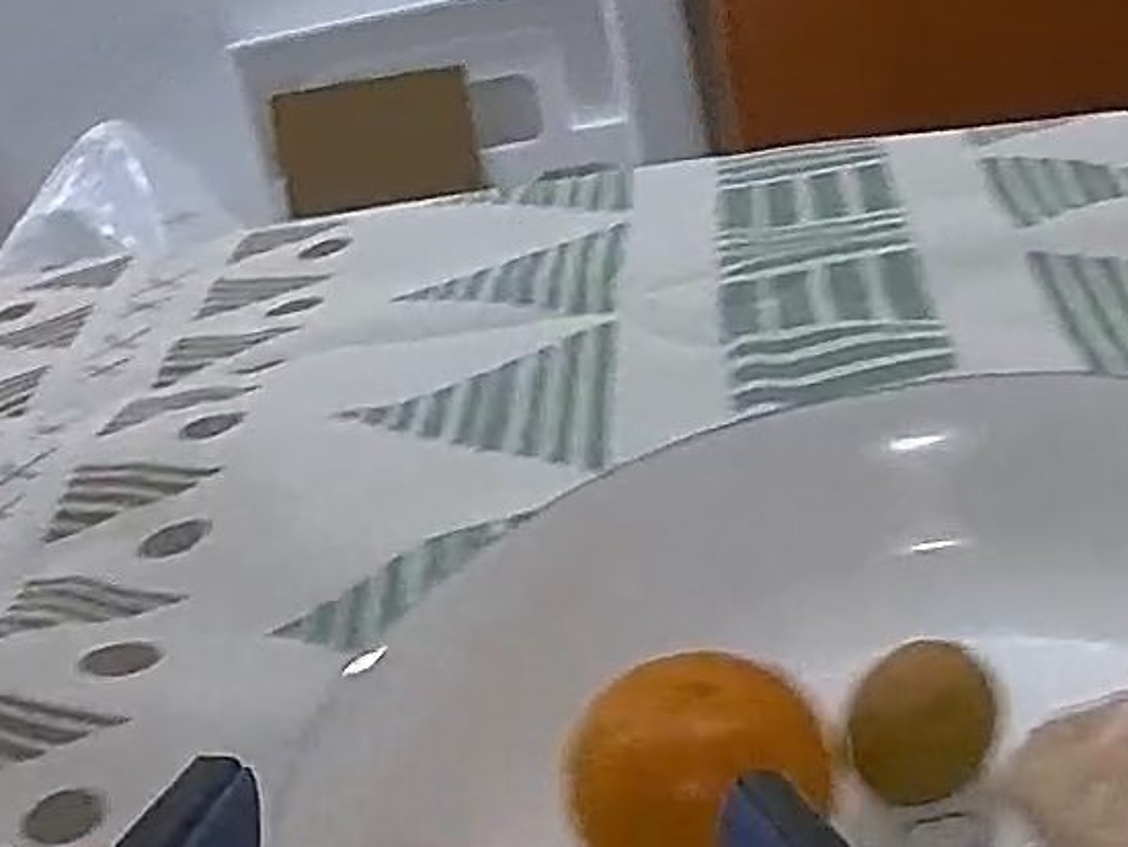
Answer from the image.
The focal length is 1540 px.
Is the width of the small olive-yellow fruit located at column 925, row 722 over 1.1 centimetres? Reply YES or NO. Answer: YES
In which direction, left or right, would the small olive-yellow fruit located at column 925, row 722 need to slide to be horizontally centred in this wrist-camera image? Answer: left
